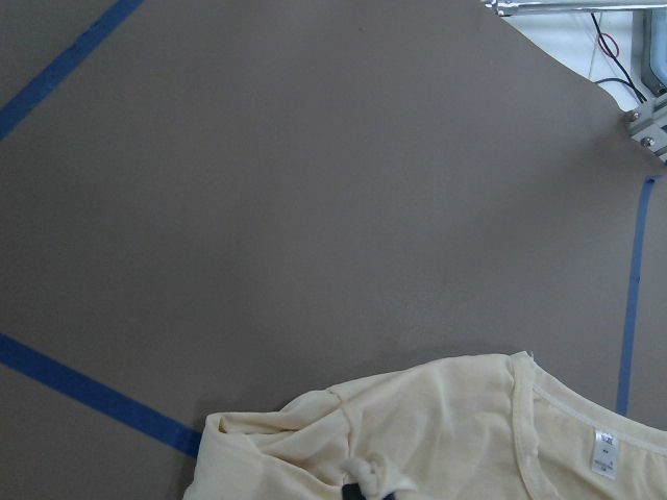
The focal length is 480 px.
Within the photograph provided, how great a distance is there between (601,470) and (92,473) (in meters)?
0.285

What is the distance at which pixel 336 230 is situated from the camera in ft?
0.927

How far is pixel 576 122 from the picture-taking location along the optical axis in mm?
412

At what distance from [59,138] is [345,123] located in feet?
0.532

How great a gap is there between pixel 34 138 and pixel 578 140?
0.391 m

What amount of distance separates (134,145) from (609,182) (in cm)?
36.5

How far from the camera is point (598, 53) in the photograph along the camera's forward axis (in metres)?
0.665

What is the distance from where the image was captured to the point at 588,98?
0.430 metres

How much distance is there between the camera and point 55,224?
22.3 centimetres

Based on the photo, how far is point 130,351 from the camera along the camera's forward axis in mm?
219

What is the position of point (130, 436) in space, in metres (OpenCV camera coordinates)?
(-0.087, 0.079, 0.208)

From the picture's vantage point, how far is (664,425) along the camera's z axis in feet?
1.107

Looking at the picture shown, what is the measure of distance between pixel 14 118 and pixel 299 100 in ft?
0.502

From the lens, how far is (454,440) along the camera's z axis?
0.263 m

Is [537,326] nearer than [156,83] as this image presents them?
No

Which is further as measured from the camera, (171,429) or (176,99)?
(176,99)

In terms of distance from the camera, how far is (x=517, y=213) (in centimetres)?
34.8

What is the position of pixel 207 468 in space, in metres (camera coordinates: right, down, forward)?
(-0.055, 0.094, 0.211)

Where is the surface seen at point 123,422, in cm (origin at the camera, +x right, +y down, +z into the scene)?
(-9.1, 7.3, 20.8)

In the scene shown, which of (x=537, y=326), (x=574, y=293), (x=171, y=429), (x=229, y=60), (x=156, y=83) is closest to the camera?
(x=171, y=429)

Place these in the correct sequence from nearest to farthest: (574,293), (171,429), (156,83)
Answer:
(171,429) → (156,83) → (574,293)

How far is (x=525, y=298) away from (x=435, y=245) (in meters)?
0.075

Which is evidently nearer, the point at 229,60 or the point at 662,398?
the point at 229,60
